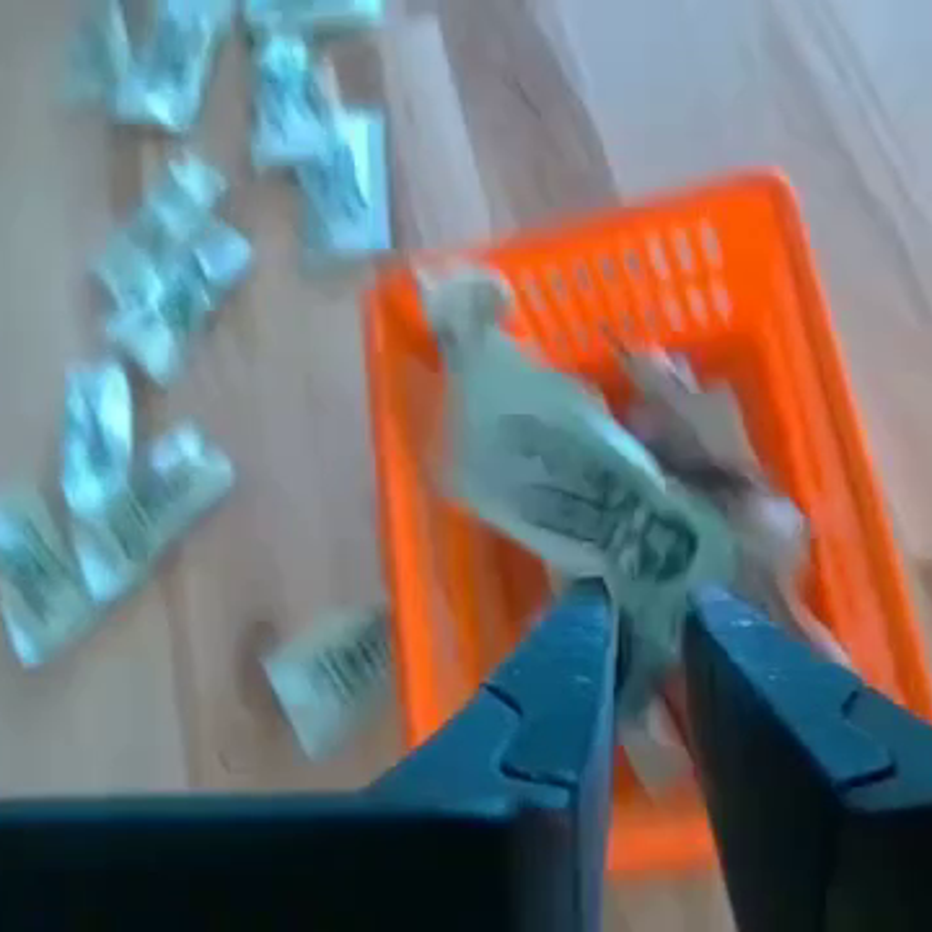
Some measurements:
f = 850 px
Q1. Operator here: in the gripper camera, should I jog up or down to aim at the stray packet at 330,669? Return JSON.
A1. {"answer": "down"}

Q2. How would you describe where the orange bin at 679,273 is, relative to the fingers, on all three gripper axes? (in centimetres) Return JSON. Count left and down and forward as positive.
A2. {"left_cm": -1.8, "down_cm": -2.6, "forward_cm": 13.9}

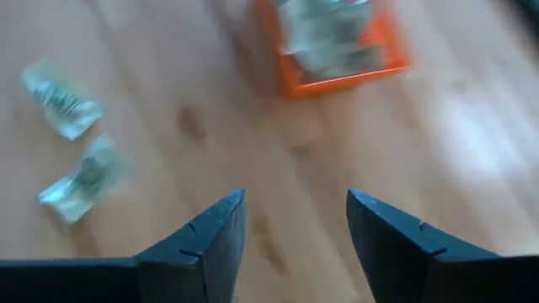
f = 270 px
Q3. Operator here: in the gripper camera, should I jog up or down to aim at the orange basket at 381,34? Return JSON.
A3. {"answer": "up"}

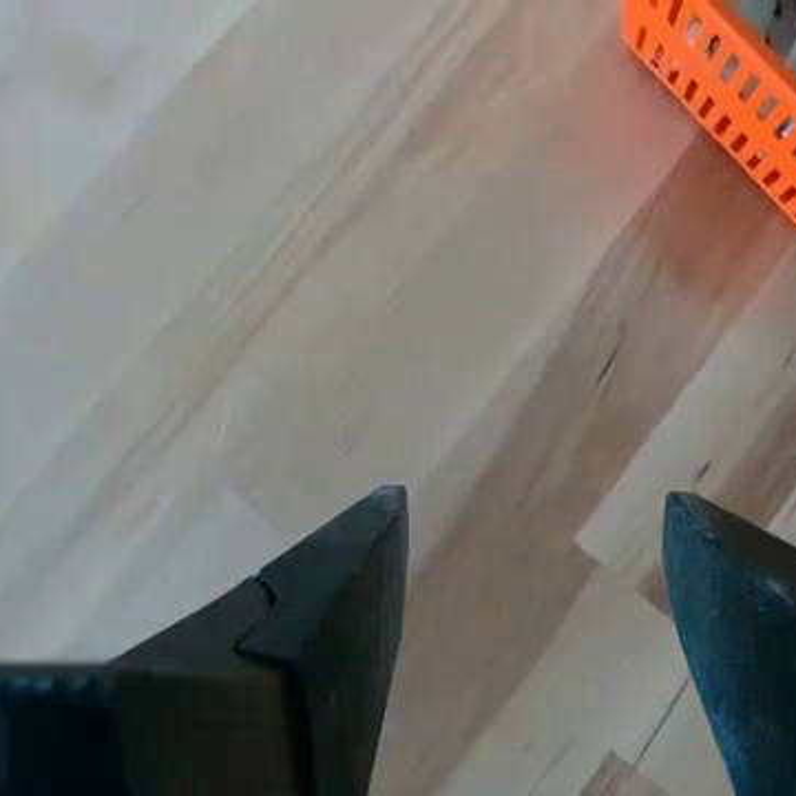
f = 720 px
Q4. Operator here: in the gripper camera, should I jog up or down to aim at the orange bin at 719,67? Return JSON.
A4. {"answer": "up"}

